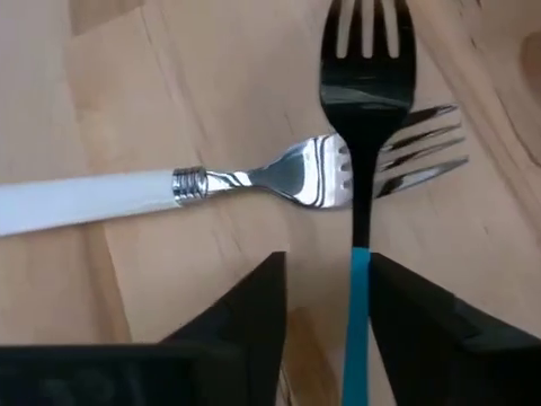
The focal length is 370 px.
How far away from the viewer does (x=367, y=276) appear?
0.321 feet

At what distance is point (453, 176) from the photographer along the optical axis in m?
0.105

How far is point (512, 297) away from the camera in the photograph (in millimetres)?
97

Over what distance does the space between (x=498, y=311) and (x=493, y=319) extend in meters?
0.042

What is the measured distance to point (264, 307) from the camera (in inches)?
2.79

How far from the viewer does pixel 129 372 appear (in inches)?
1.42

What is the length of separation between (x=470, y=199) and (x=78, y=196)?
0.129 meters

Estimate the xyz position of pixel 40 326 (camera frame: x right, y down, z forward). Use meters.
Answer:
(-0.078, 0.042, 0.129)

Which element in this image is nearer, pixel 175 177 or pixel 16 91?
pixel 175 177

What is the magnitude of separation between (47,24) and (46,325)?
0.114m

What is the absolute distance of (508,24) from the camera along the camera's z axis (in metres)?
0.109

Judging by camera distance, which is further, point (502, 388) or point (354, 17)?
point (354, 17)

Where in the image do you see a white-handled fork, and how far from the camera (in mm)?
[77, 202], 131 mm

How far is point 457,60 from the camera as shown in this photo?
0.111 m

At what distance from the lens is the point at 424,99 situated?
0.364ft

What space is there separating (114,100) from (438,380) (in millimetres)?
133

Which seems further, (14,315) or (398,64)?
(14,315)

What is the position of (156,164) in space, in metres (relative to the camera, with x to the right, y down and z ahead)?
(-0.039, -0.013, 0.128)

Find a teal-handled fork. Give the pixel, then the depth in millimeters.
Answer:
[363, 67], 102 millimeters
